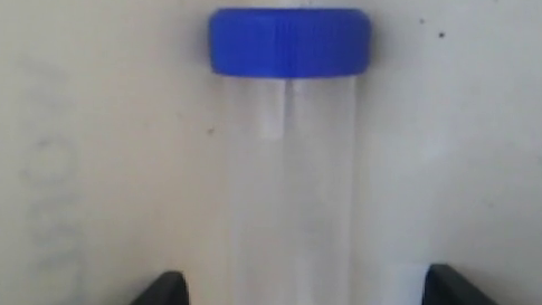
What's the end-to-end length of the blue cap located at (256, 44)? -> 3 centimeters
